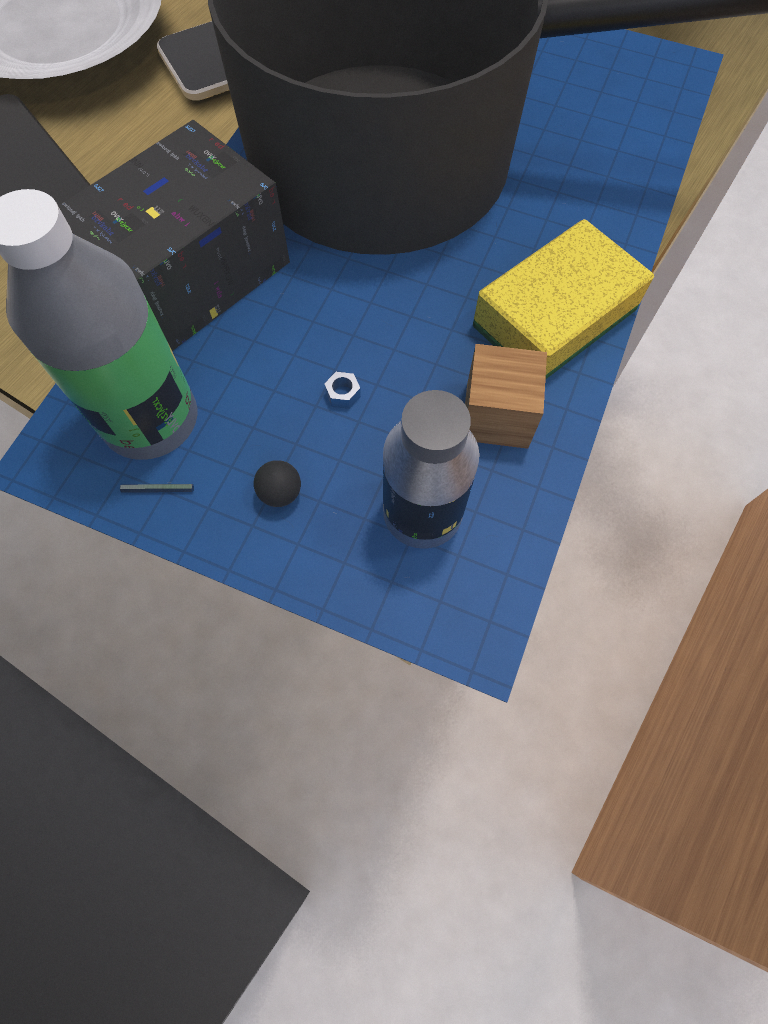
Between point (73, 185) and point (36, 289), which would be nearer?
point (36, 289)

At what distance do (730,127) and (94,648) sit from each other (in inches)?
46.06

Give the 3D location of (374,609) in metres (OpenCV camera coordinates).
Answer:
(-0.005, 0.053, 0.360)

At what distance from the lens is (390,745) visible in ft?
3.669

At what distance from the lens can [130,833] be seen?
0.729 m

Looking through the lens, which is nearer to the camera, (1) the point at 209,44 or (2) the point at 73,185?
(2) the point at 73,185

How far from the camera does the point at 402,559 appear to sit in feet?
1.215

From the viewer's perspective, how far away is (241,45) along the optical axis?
1.448 ft

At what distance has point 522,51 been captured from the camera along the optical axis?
14.35 inches

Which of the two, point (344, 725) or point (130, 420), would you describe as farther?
point (344, 725)

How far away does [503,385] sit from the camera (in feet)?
1.202

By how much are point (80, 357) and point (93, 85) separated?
1.183ft

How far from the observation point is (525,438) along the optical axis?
0.387 meters

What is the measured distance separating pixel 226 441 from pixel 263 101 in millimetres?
195

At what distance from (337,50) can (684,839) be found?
0.863 metres

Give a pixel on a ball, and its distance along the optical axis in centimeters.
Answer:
(277, 483), 36.0 centimeters

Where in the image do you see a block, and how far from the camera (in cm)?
(506, 394), 36.4 cm

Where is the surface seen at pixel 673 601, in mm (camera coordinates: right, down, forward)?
(535, 166, 1214)

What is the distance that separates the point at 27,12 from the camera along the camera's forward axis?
0.551 m
